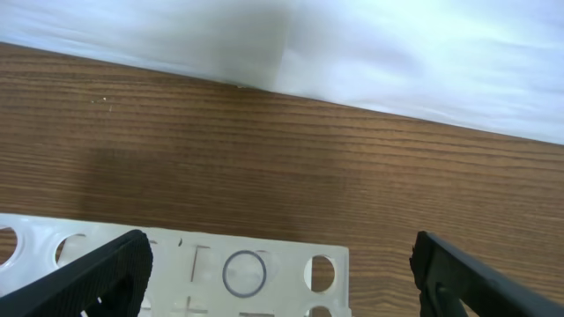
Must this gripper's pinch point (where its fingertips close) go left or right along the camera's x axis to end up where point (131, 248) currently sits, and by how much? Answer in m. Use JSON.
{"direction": "left", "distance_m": 0.045}

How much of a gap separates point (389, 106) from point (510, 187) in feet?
0.502

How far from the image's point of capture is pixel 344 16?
0.656 feet

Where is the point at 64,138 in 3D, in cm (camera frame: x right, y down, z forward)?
(-18.2, -1.9, 23.8)

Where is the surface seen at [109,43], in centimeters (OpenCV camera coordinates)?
(-15.1, -10.3, 24.9)

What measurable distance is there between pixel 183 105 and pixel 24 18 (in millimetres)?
139

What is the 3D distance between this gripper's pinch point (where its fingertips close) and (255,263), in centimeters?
5.6

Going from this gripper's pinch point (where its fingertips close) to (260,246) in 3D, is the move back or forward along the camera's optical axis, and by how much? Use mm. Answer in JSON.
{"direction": "forward", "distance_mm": 51}

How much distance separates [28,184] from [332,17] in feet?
0.862

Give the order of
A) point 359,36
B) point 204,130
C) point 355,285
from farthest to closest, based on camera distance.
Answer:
1. point 204,130
2. point 355,285
3. point 359,36

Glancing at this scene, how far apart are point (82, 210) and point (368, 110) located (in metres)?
0.273

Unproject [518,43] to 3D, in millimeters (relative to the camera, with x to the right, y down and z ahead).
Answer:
(169, -84, 204)

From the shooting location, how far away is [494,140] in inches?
12.30

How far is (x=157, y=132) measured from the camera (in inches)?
9.94

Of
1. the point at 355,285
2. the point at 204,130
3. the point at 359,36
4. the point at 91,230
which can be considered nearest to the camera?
the point at 91,230

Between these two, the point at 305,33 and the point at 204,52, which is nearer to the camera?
the point at 305,33

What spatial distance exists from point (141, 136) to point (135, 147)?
0.011 m

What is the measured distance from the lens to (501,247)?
270mm

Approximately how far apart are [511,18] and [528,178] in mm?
196

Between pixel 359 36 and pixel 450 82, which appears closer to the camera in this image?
pixel 359 36

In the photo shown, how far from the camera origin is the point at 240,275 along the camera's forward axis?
0.472 ft

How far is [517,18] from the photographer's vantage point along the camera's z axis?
0.186 meters

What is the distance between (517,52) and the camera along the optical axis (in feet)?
0.694

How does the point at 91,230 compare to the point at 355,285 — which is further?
the point at 355,285

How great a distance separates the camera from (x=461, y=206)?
27.8 cm

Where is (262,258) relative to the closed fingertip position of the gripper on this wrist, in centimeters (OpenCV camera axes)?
(-1.1, 2.1, 5.0)

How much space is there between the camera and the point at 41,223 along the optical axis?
0.136 m
